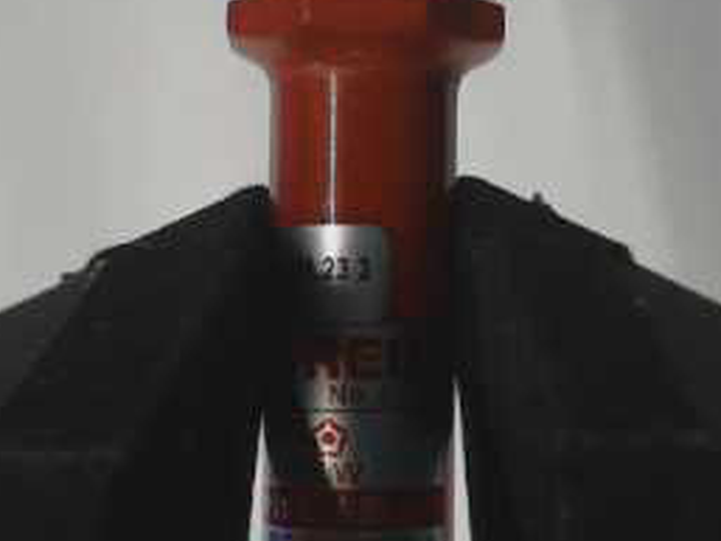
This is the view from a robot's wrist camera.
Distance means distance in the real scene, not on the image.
Distance from point x=161, y=371 to point x=54, y=124? Use a full sentence.
Measured in 3D, the distance from point x=54, y=124 to point x=161, y=371 is 12.6 centimetres.
Estimate the real-world distance between point x=655, y=396 and point x=416, y=480. Use a full sentence.
Measured in 3D, the distance from point x=655, y=396 to point x=416, y=480 is 6.0 centimetres.
Of point x=655, y=396 and point x=54, y=124, is the latter farther from the camera?
Yes.
Is point x=540, y=124 or is point x=416, y=480 the farther one from the camera? Use a full sentence.
Of point x=540, y=124 and point x=416, y=480, the camera is farther from point x=540, y=124.
From the camera's point of view, which is nearer: point x=374, y=130 or point x=161, y=371? Tell me briefly.
Depth-wise, of point x=374, y=130 and point x=161, y=371, the nearer is point x=161, y=371.
What distance separates point x=486, y=93 from the camera? Use a full sentence.
Seen from the camera, point x=486, y=93 lies at a depth of 22.4 centimetres.
If you measured straight from point x=540, y=124 to point x=374, y=130 with a ruler, what would you get? Use a full sentence.
Taking depth into account, point x=540, y=124 and point x=374, y=130 are 7.4 centimetres apart.
